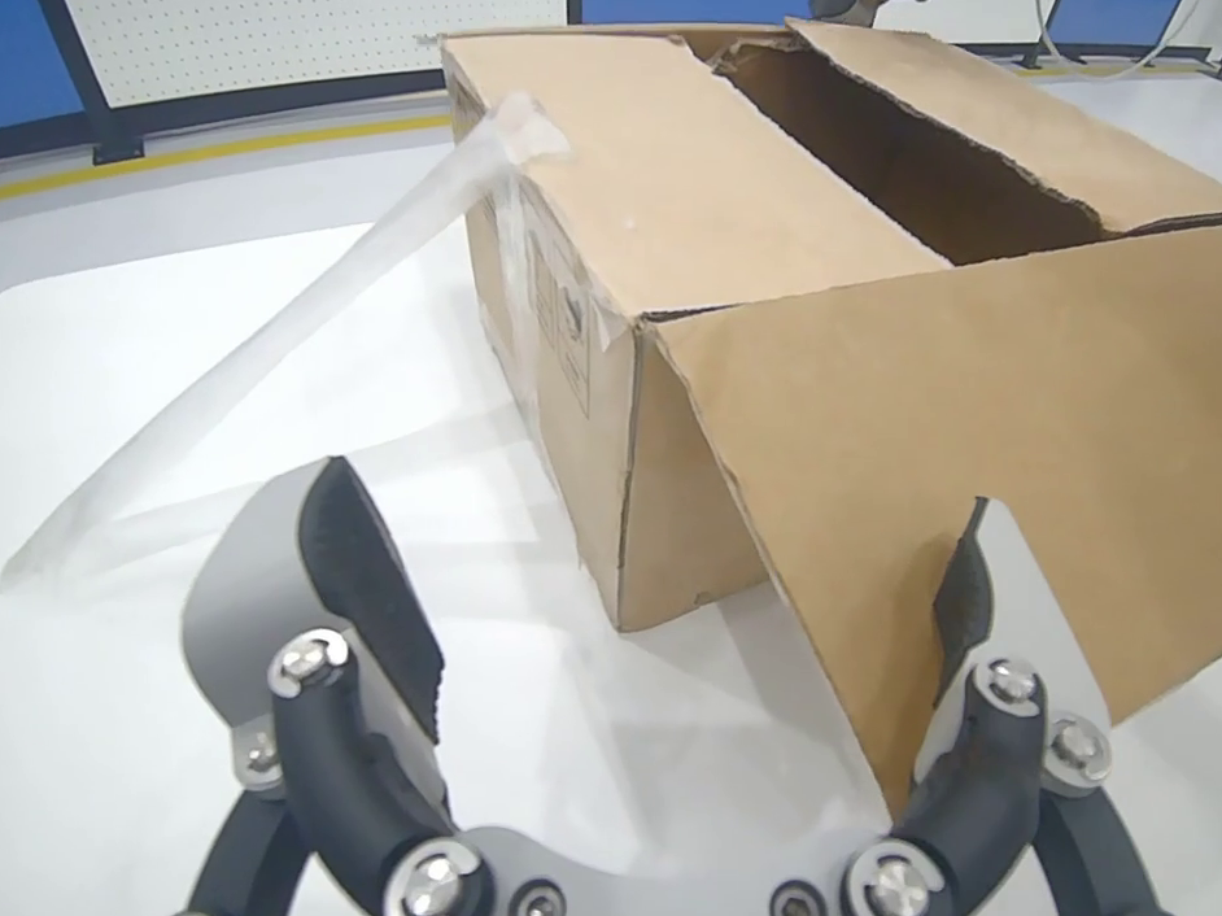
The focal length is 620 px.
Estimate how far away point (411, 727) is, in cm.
8.7
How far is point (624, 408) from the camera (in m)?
0.18
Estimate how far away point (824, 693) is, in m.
0.27
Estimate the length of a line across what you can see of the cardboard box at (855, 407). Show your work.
Actual span ≈ 28.0 cm
Endpoints: (736, 589), (1059, 100)
Span in the image = sqrt((1059 - 736)^2 + (589 - 100)^2) = 586 px
